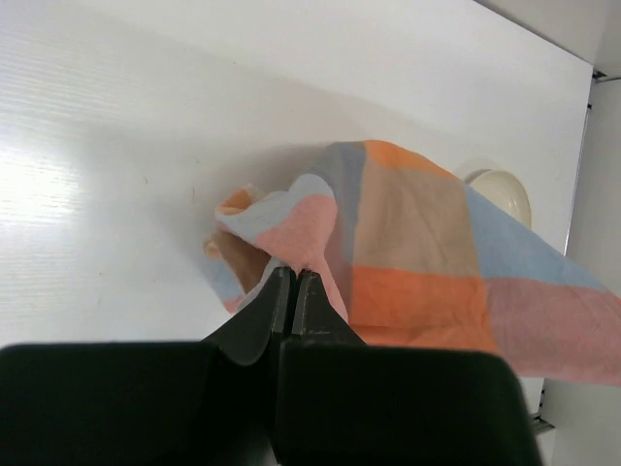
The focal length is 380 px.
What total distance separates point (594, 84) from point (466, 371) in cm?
99.8

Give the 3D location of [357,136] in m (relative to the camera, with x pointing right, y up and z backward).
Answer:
(0.056, 0.120, -0.458)

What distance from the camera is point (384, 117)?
1.562ft

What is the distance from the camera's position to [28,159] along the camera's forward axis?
31.3 centimetres

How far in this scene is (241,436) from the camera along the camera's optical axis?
0.06 m

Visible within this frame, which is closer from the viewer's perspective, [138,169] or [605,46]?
[138,169]

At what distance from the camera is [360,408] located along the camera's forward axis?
0.03 metres

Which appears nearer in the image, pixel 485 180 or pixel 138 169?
pixel 138 169

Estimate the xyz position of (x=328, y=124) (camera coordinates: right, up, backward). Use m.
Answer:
(0.021, 0.128, -0.438)

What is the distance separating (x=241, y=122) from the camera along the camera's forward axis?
388 mm

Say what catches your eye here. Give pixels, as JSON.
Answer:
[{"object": "mat", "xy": [417, 253]}]

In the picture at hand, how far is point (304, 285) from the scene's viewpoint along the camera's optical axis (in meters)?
0.12

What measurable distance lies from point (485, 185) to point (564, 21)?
27.1 cm

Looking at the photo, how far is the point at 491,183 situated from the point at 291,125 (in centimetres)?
36.6

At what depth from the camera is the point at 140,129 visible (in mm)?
347

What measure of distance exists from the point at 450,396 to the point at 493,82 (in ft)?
2.16

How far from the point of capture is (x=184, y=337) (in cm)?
39.5

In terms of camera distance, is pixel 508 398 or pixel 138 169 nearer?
pixel 508 398
